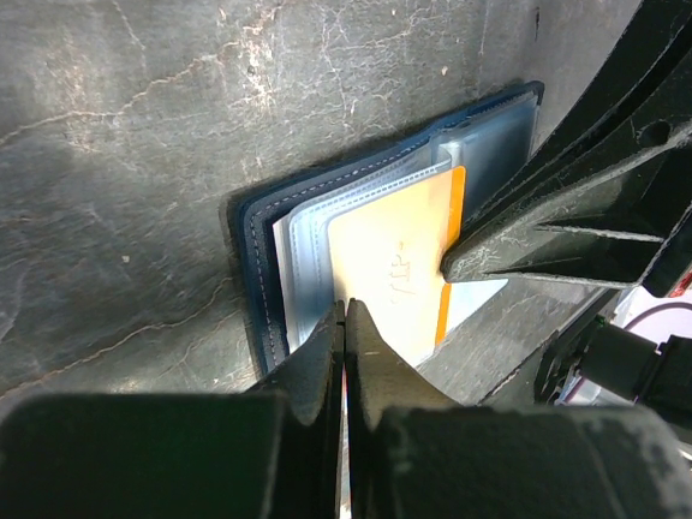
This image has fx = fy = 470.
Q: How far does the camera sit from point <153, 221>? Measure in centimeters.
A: 10.3 centimeters
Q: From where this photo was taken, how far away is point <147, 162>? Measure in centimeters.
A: 9.7 centimeters
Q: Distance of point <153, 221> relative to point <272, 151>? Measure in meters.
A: 0.034 meters
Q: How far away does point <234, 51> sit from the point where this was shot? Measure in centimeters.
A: 10.1 centimeters
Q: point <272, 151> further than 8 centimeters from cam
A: yes
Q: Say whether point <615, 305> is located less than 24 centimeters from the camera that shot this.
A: no
